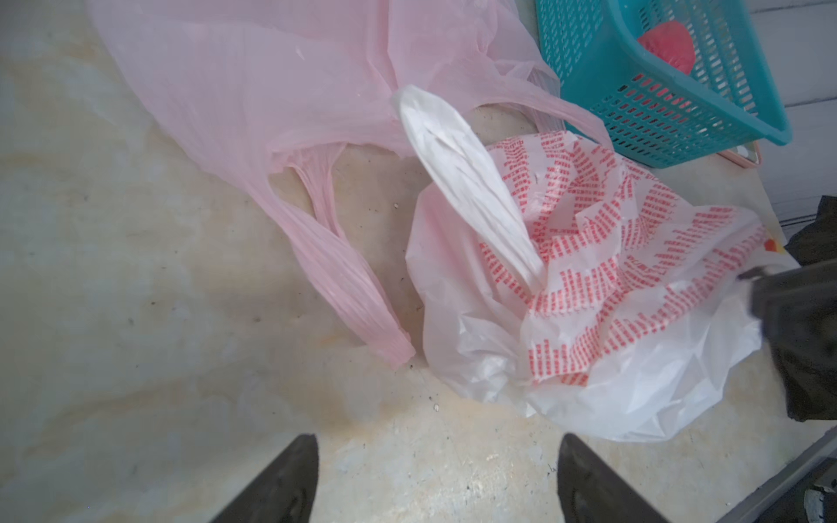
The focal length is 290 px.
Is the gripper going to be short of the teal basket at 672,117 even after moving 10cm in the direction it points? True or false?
True.

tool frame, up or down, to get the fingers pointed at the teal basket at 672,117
Up.

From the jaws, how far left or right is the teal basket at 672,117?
22.9cm to the right.

